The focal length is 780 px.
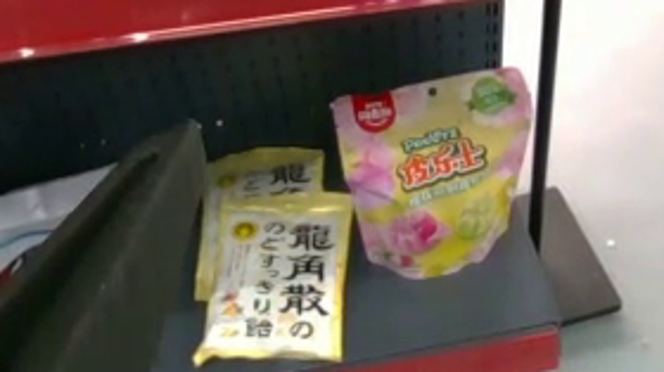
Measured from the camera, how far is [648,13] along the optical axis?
1859 millimetres

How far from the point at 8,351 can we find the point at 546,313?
68.5 cm

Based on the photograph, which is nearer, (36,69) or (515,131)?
(515,131)

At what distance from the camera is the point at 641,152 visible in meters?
1.564

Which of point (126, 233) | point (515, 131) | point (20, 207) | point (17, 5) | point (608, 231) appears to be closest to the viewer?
point (126, 233)

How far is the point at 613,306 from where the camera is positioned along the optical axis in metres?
1.296

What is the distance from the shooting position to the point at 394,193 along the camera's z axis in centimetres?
69.8

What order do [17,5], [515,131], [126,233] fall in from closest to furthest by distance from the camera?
1. [126,233]
2. [17,5]
3. [515,131]

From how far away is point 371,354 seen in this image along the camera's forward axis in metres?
0.712

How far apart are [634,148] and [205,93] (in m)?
1.056

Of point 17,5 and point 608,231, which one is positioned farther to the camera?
point 608,231

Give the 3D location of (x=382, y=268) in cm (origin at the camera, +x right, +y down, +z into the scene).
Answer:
(5.5, 8.5, 78.2)

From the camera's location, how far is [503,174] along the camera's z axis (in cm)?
71.1

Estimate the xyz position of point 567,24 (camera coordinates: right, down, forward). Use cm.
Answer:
(58.5, -39.4, 185.1)

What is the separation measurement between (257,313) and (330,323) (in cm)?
6.9

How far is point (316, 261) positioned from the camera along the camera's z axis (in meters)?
0.771

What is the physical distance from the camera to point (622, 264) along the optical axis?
1384 millimetres

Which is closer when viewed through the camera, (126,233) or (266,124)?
(126,233)

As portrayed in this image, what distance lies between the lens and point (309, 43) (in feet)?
2.715

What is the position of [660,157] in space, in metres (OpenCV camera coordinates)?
(0.693, -0.057, 1.555)

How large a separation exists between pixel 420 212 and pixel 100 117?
37.1cm

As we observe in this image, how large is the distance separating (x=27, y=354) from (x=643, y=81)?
1.800 metres

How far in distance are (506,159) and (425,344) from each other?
185 millimetres
